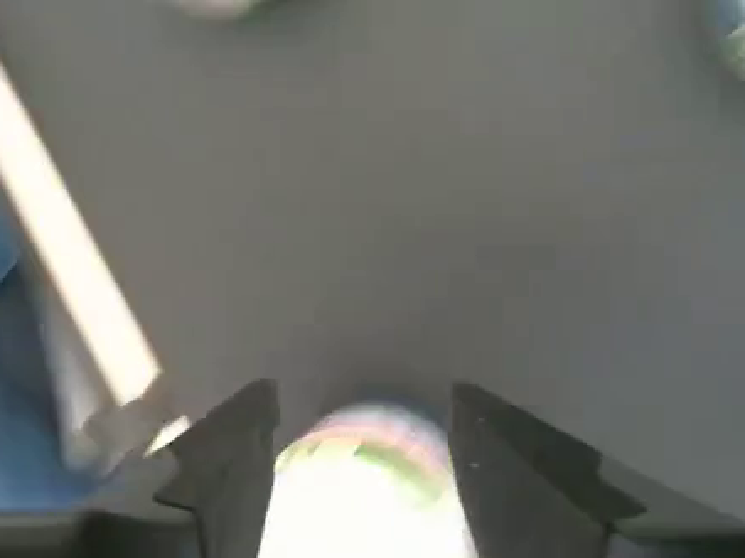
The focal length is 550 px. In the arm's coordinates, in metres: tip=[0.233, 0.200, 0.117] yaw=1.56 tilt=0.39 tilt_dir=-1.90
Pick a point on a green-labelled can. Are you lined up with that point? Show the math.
Green-labelled can: at (354, 464)
Going straight down, the gripper lands at: (455, 285)
Error right in the image ≈ -0.020 m
Error up in the image ≈ -0.049 m
Image right, in the arm's axes = (cos(yaw), sin(yaw)) = (cos(1.56), sin(1.56)) = (0.011, 1.000)
Image up, in the arm's axes = (-sin(yaw), cos(yaw)) = (-1.000, 0.011)
Move = error right × image right + error up × image up = -0.020 × (0.011, 1.000) + (-0.049) × (-1.000, 0.011) = (0.049, -0.021) m
New position = tip + move = (0.233, 0.200) + (0.049, -0.021) = (0.282, 0.179) m
Length of the move = √(0.049² + (-0.021)²) = 0.053 m
Lined up (within 0.02 m)? 0.053 ≥ 0.02, so no
